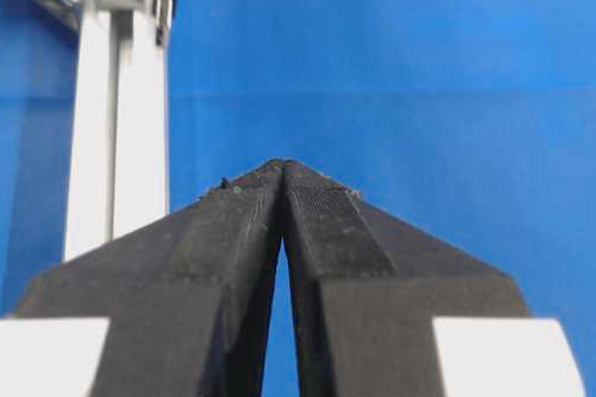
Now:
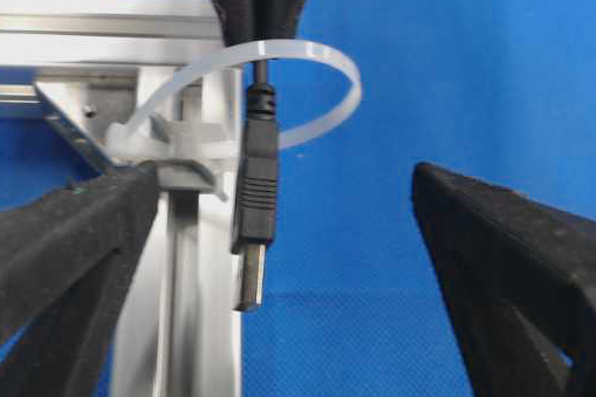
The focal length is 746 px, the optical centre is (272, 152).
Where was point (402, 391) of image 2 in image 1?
[286, 152]
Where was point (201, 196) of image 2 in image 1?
[135, 13]
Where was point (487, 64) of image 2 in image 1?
out of view
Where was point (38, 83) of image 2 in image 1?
out of view
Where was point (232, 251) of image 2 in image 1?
[150, 12]
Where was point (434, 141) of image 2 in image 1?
[313, 3]
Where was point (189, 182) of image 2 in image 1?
[125, 2]
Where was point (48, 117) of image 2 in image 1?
out of view
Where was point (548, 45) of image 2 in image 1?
out of view
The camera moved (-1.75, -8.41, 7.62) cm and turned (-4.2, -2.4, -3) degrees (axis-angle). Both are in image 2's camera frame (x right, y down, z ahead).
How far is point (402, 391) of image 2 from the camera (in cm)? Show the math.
In image 1: (286, 152)
Lens distortion: small
With the camera's turn undone = (286, 152) rotated by (4.2, 2.4, 3) degrees = (319, 99)
Disparity in y = 99 − 391 = -292 px
Pixels from centre = 99 − 152 = -53 px
Depth = (focal length × move down − pixels from centre × move ahead) ÷ disparity = (746 × (-8.41) − (-53) × 7.62) ÷ (-292) = (-6273.86 − (-403.86)) ÷ (-292) = -5870 ÷ (-292) = 20.1 cm
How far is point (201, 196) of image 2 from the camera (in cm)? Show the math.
In image 1: (135, 13)
Lens distortion: small
With the camera's turn undone = (135, 13) rotated by (4.2, 2.4, 3) degrees = (174, -50)
Disparity in y = -50 − 196 = -246 px
Pixels from centre = -50 − 152 = -202 px
Depth = (focal length × move down − pixels from centre × move ahead) ÷ disparity = (746 × (-8.41) − (-202) × 7.62) ÷ (-246) = (-6273.86 − (-1539.24)) ÷ (-246) = -4734.62 ÷ (-246) = 19.2 cm
